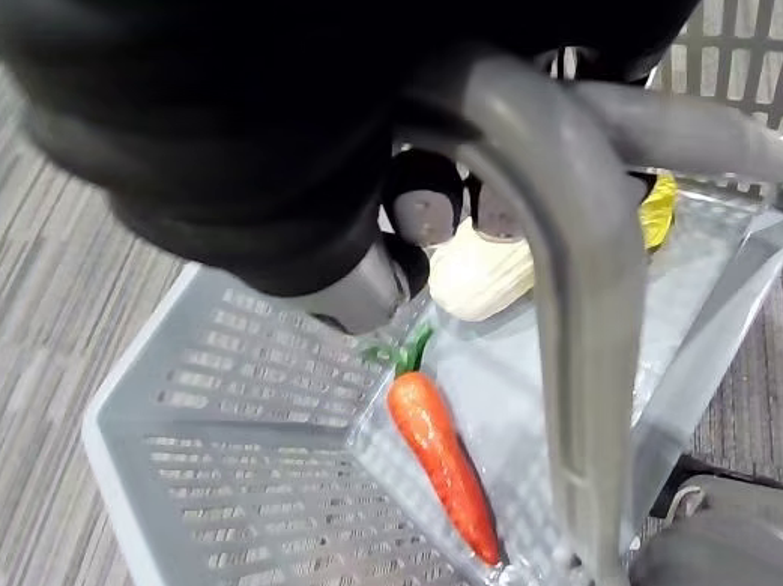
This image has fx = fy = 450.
Operator: What depth would a depth sensor at the camera report for the orange carrot at pixel <441, 459>, in inches? Just the number.
Robot: 13.9
Operator: For a two-finger grasp, how wide is the orange carrot at pixel <441, 459>, in inches? Just the number.
Robot: 1.4
